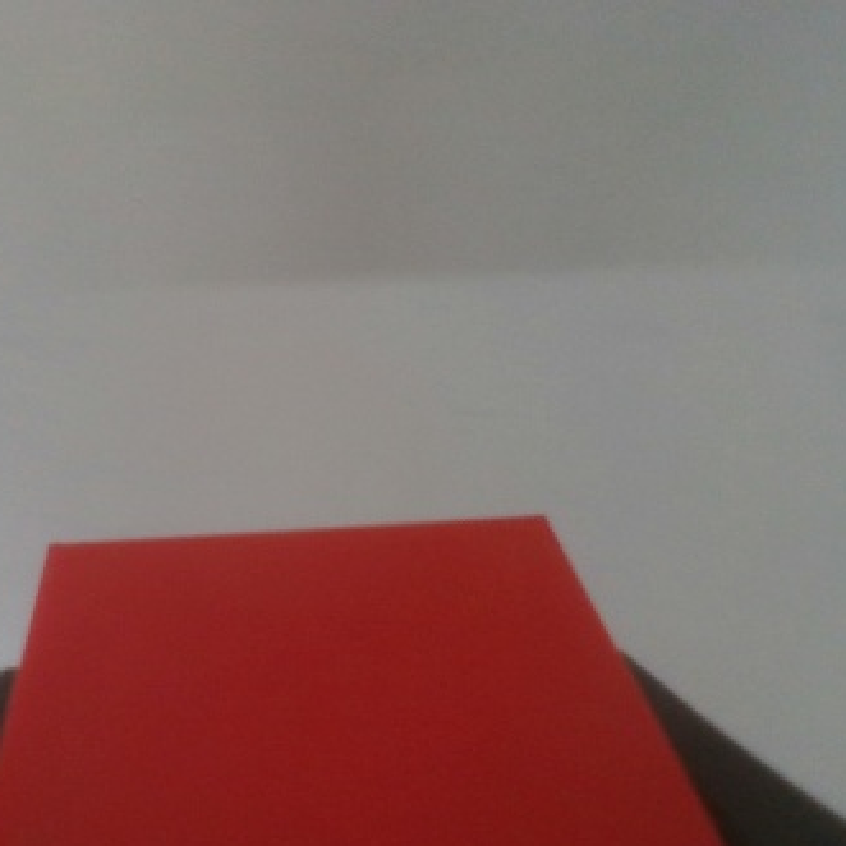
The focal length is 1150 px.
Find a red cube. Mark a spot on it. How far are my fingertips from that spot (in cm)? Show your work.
Where the fingertips would meet: pixel (337, 743), depth ≈ 11.9 cm
Red cube: pixel (341, 729), depth ≈ 8.7 cm
Ahead = object depth − fingertip depth = 8.7 − 11.9 = -3.2 cm
Right of the fingertips ≈ -0.1 cm
Down from the fingertips ≈ -0.9 cm
Straight-line distance = √(ahead² + right² + down²) = √((-3.2)² + (-0.1)² + (-0.9)²) = 3.3 cm
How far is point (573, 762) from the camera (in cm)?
8.9
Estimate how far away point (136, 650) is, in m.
0.098
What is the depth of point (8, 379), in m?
0.170
